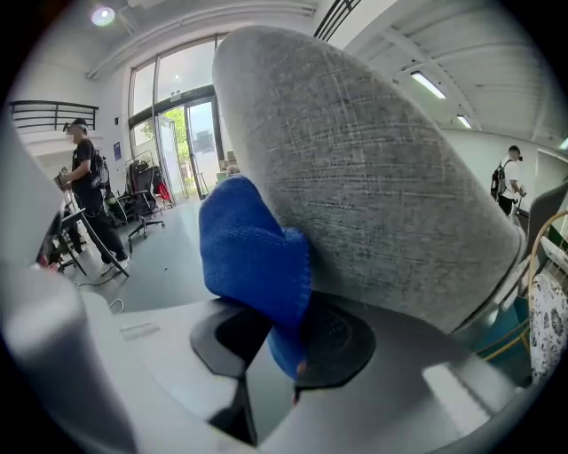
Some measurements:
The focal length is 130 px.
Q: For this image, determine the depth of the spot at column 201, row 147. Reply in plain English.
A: Looks like 253 cm.
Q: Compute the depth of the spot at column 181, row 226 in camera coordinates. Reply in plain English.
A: The depth is 171 cm.
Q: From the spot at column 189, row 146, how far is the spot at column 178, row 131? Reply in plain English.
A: They're about 61 cm apart.
